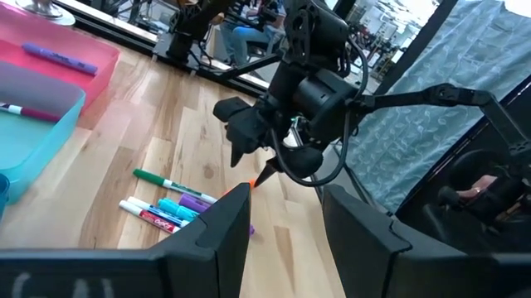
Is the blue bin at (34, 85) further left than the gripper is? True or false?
true
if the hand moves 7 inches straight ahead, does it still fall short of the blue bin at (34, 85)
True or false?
true
